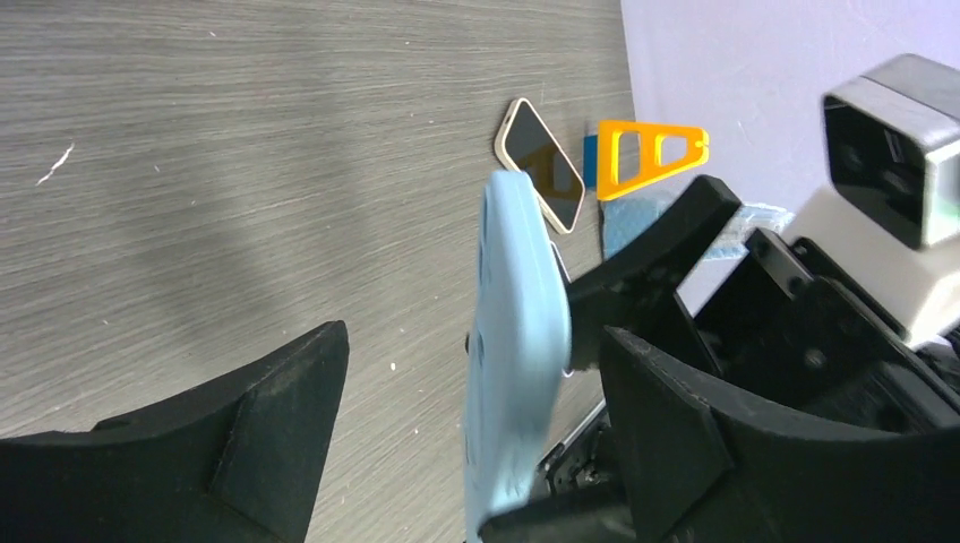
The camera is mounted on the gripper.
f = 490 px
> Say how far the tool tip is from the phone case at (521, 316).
around 4.5 cm
